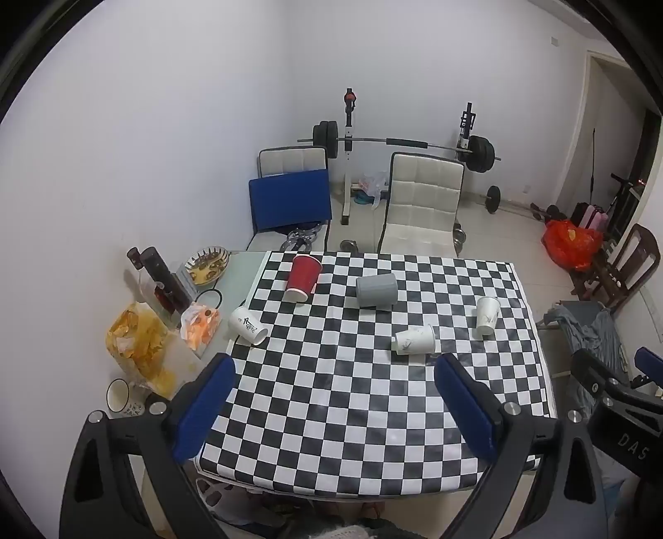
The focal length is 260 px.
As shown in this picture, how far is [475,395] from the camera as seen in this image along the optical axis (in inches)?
3.19

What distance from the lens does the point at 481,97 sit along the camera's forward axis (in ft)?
5.12

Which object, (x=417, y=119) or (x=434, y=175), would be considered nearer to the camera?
(x=434, y=175)

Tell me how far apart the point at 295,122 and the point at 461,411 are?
241.6 centimetres

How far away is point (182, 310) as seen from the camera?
0.65 meters

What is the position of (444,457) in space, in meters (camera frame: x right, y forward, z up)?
(0.244, 0.418, -0.386)

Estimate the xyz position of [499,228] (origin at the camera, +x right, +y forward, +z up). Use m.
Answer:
(1.656, 2.107, 0.526)

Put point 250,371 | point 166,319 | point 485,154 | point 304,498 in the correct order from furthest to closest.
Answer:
point 485,154
point 166,319
point 250,371
point 304,498

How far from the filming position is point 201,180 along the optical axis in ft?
2.77

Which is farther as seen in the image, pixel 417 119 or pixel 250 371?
pixel 417 119

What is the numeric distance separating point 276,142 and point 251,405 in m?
1.67

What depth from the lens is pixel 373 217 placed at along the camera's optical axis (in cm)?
222.1

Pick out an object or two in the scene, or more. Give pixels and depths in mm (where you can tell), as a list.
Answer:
- dish (207, 265): 819 mm
- checkered table (332, 415): 510 mm
- white printed cup (414, 340): 559 mm
- mug (120, 396)
- red cup (303, 278): 695 mm
- grey cup (376, 290): 648 mm

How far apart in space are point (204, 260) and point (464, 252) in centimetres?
186.9

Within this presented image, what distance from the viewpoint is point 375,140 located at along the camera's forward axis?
1833 mm

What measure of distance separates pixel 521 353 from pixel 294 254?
78.5 centimetres

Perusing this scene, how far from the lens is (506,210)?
7.681 ft

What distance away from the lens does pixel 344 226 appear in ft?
7.02
